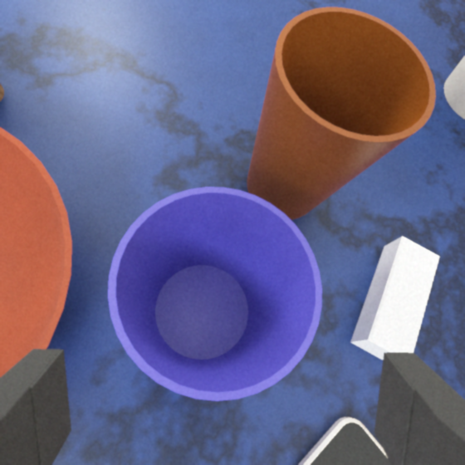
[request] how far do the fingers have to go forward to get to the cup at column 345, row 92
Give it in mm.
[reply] 149 mm from the fingertips.
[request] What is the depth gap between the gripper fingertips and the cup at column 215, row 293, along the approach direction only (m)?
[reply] 0.137 m more.
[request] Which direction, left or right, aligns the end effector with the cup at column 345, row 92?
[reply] Going by the photo, right.
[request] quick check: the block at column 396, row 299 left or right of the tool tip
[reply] right
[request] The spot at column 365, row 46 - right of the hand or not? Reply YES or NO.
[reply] YES
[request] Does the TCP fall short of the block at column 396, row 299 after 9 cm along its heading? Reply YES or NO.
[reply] YES
